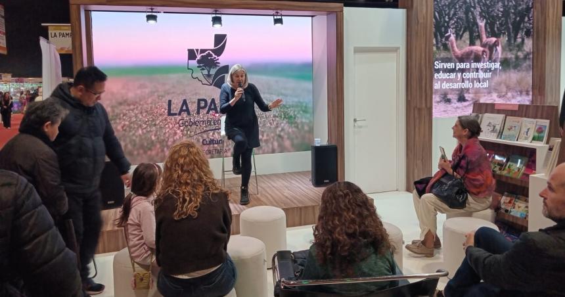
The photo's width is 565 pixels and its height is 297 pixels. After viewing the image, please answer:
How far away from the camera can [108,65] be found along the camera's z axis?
5.95 m

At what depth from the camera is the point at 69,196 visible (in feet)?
9.90

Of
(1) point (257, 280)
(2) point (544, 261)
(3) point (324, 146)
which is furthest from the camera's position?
(3) point (324, 146)

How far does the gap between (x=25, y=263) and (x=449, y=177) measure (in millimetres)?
3399

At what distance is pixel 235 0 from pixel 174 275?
11.8 ft

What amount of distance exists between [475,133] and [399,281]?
2.25 meters

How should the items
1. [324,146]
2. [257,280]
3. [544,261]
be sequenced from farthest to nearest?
[324,146] → [257,280] → [544,261]

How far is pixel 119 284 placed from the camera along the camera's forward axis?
3008mm

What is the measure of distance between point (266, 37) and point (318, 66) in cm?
82

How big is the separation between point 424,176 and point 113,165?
3.90m

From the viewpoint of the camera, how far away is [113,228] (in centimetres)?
449

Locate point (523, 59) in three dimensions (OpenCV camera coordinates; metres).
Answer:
(3.54, -1.30, 7.04)

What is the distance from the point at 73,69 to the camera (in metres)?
4.69

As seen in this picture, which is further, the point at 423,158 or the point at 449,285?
the point at 423,158

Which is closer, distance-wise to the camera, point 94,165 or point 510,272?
point 510,272

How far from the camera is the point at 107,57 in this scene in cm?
594

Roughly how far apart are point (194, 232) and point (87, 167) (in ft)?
3.83

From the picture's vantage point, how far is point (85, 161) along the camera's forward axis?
3053 mm

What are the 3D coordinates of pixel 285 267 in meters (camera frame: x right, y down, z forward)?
(0.01, 0.59, 2.39)

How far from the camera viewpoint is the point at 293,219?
5.10 meters

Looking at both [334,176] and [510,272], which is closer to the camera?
[510,272]

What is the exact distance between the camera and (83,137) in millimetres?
3035

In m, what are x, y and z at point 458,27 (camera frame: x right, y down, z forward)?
(2.42, -1.65, 6.59)
